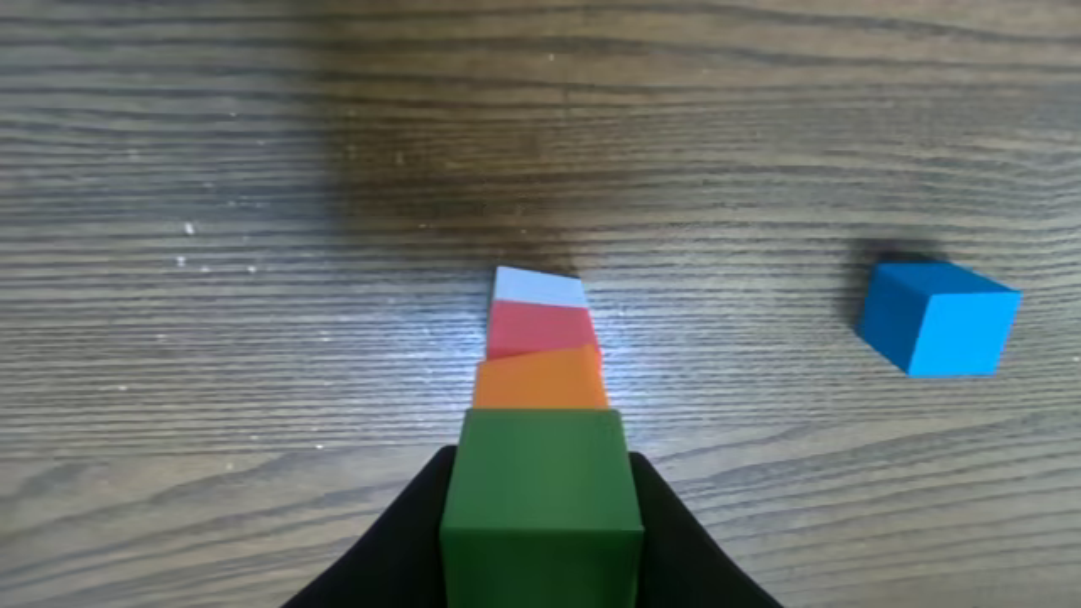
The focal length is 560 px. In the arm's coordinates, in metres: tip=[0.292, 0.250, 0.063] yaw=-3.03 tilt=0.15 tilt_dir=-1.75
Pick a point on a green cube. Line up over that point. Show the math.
Green cube: at (541, 517)
Spot straight below the gripper: (539, 479)
Gap right in the image ≈ -0.001 m
Gap up in the image ≈ 0.013 m (measured in the arm's xy plane; from this camera angle, the point appears below the landing spot)
Image right, in the arm's axes = (cos(yaw), sin(yaw)) = (cos(-3.03), sin(-3.03)) = (-0.994, -0.111)
Image up, in the arm's axes = (-sin(yaw), cos(yaw)) = (0.111, -0.994)
Move = gap right × image right + gap up × image up = -0.001 × (-0.994, -0.111) + 0.013 × (0.111, -0.994) = (0.002, -0.013) m
Target = tip + move = (0.292, 0.250) + (0.002, -0.013) = (0.294, 0.237) m
Distance to move = √(0.002² + (-0.013)²) = 0.013 m
Lined up already (within 0.02 m)? 0.013 < 0.02, so yes
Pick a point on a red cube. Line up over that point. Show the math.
Red cube: at (539, 330)
Spot straight below the gripper: (539, 479)
Gap right in the image ≈ 0.002 m
Gap up in the image ≈ 0.014 m
Image right, in the arm's axes = (cos(yaw), sin(yaw)) = (cos(-3.03), sin(-3.03)) = (-0.994, -0.111)
Image up, in the arm's axes = (-sin(yaw), cos(yaw)) = (0.111, -0.994)
Move = gap right × image right + gap up × image up = 0.002 × (-0.994, -0.111) + 0.014 × (0.111, -0.994) = (0.000, -0.014) m
Target = tip + move = (0.292, 0.250) + (0.000, -0.014) = (0.292, 0.236) m
Distance to move = √(0.000² + (-0.014)²) = 0.014 m
Lined up already (within 0.02 m)? 0.014 < 0.02, so yes
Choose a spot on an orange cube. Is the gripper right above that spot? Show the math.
Orange cube: at (539, 380)
Spot straight below the gripper: (539, 479)
Gap right in the image ≈ 0.000 m
Gap up in the image ≈ 0.012 m
Image right, in the arm's axes = (cos(yaw), sin(yaw)) = (cos(-3.03), sin(-3.03)) = (-0.994, -0.111)
Image up, in the arm's axes = (-sin(yaw), cos(yaw)) = (0.111, -0.994)
Move = gap right × image right + gap up × image up = 0.000 × (-0.994, -0.111) + 0.012 × (0.111, -0.994) = (0.001, -0.012) m
Target = tip + move = (0.292, 0.250) + (0.001, -0.012) = (0.293, 0.238) m
Distance to move = √(0.001² + (-0.012)²) = 0.012 m
Lined up (within 0.02 m)? 0.012 < 0.02, so yes
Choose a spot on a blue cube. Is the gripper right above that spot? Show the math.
Blue cube: at (938, 316)
Spot straight below the gripper: (539, 479)
Gap right in the image ≈ 0.112 m
Gap up in the image ≈ 0.012 m
Image right, in the arm's axes = (cos(yaw), sin(yaw)) = (cos(-3.03), sin(-3.03)) = (-0.994, -0.111)
Image up, in the arm's axes = (-sin(yaw), cos(yaw)) = (0.111, -0.994)
Move = gap right × image right + gap up × image up = 0.112 × (-0.994, -0.111) + 0.012 × (0.111, -0.994) = (-0.110, -0.024) m
Target = tip + move = (0.292, 0.250) + (-0.110, -0.024) = (0.182, 0.226) m
Distance to move = √((-0.110)² + (-0.024)²) = 0.113 m
Lined up (within 0.02 m)? 0.113 ≥ 0.02, so no
